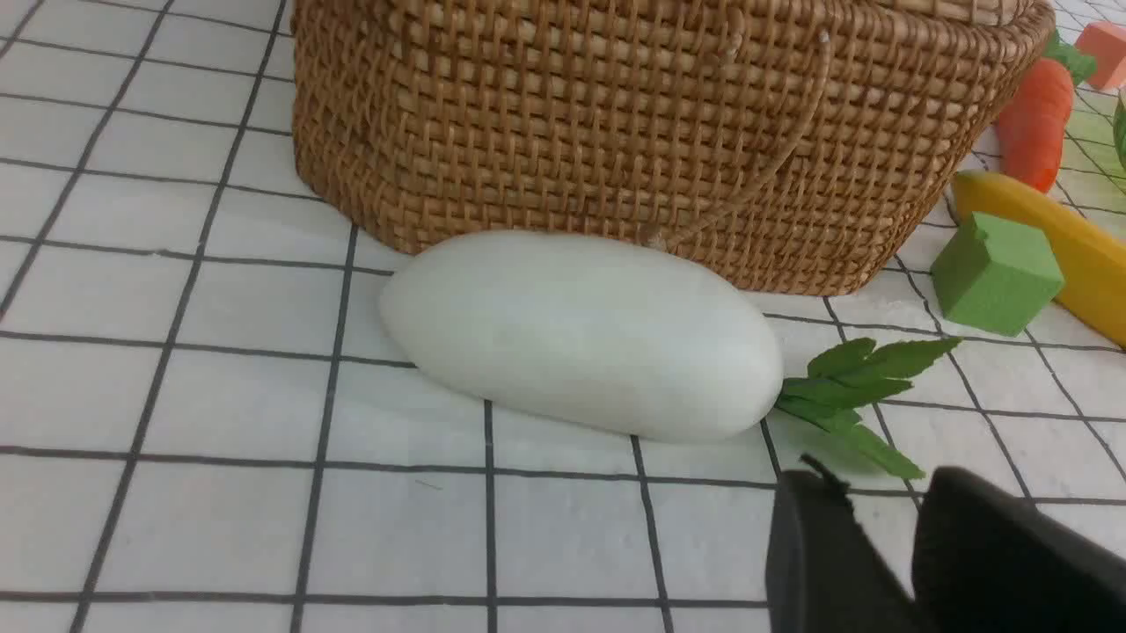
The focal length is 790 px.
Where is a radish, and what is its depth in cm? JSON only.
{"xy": [581, 334], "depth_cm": 22.5}
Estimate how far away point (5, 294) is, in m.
0.235
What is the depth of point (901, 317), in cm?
33.0
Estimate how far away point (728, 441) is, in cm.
26.1
